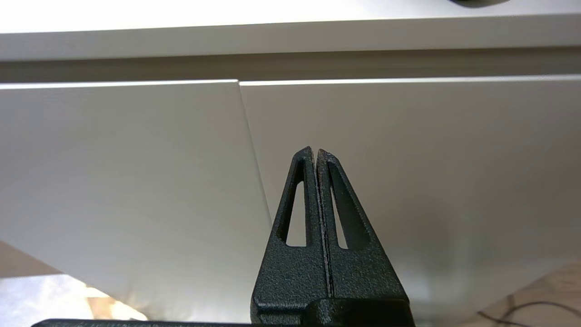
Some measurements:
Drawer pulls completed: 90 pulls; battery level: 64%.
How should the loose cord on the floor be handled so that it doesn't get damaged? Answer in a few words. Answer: Lift it gently, without yanking
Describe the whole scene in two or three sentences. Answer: A black gripper with two tapered, slotted fingers held together points toward pale, flat panels that meet at a narrow seam. A white surface runs across the top above the panels. Parts of the floor show in the lower corners, with a bright patch on the left and a dark cord on the right.
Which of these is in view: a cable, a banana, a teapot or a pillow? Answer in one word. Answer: Cable
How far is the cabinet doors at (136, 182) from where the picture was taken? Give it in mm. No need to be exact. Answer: 366 millimeters.
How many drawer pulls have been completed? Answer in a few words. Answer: 90 pulls
